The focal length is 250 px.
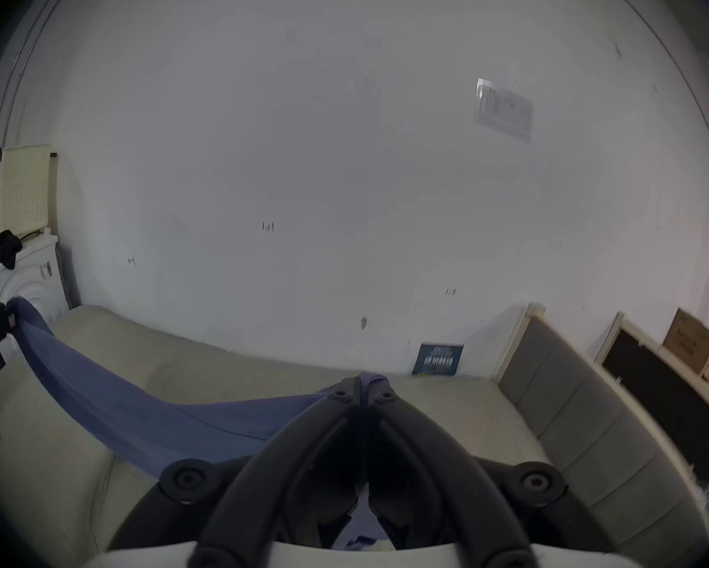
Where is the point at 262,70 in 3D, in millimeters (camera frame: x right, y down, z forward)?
(-283, -621, 515)

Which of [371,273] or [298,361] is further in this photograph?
[298,361]

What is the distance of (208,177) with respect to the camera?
0.638m

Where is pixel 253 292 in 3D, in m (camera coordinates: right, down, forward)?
(-0.333, 0.031, 0.775)

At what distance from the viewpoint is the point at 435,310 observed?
79.8cm

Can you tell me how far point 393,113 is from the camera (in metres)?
0.573

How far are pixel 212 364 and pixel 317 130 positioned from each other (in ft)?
2.625

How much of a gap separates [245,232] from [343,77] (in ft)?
1.774

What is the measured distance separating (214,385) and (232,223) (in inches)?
19.68

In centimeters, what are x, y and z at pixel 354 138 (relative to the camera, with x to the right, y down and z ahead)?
(-0.4, -39.8, 60.3)

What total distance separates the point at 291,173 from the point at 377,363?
0.703m

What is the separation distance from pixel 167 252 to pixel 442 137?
3.230 feet

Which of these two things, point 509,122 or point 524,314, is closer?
point 509,122

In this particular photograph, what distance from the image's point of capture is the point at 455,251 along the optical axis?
72.1cm

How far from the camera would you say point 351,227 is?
0.698 meters

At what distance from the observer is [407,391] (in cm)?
76.1

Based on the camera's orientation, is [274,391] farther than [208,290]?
No

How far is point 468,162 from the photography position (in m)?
0.617

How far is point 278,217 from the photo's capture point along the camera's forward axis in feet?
2.256

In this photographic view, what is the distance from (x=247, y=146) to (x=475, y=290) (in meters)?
0.857

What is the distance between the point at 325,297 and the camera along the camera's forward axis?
2.561ft
